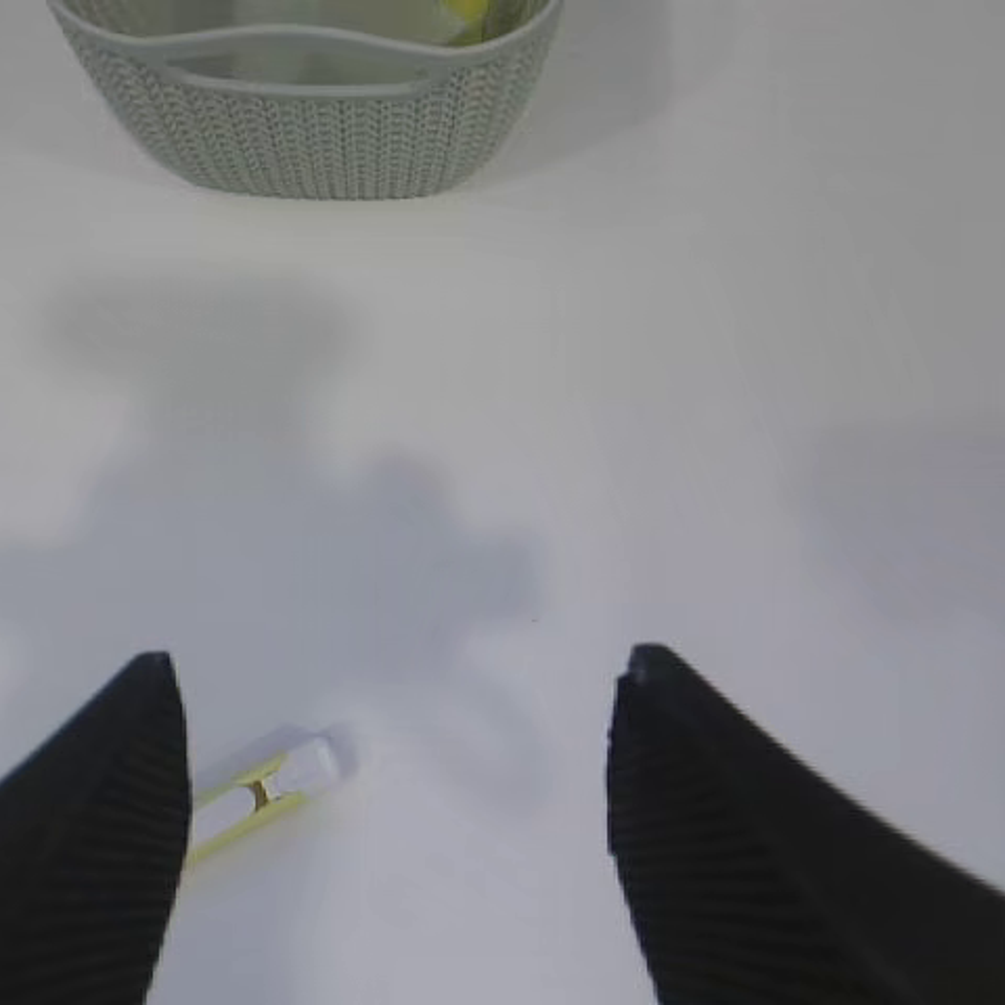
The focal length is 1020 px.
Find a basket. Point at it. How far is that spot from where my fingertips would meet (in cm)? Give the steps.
Where the fingertips would meet: pixel (391, 676), depth: about 12.1 cm
Basket: pixel (256, 109), depth: about 29.1 cm
Ahead = object depth - fingertip depth = 29.1 - 12.1 = 17.0 cm
Right of the fingertips: about -4.0 cm
Down from the fingertips: about -12.5 cm
Straight-line distance = sqrt(ahead^2 + right^2 + down^2) = sqrt(17.0^2 + (-4.0)^2 + (-12.5)^2) = 21.5 cm
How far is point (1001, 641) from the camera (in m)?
0.31
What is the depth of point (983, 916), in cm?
6.8
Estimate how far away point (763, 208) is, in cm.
35.5
